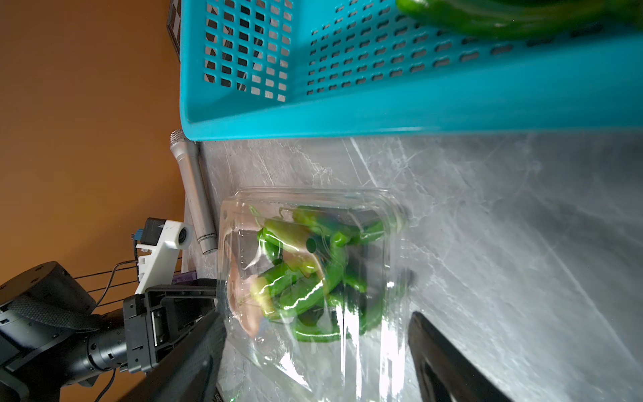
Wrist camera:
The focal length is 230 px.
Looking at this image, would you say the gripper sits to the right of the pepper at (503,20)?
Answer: no
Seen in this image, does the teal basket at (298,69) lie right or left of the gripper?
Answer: left
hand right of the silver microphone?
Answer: yes
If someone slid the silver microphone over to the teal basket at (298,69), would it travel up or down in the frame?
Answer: up
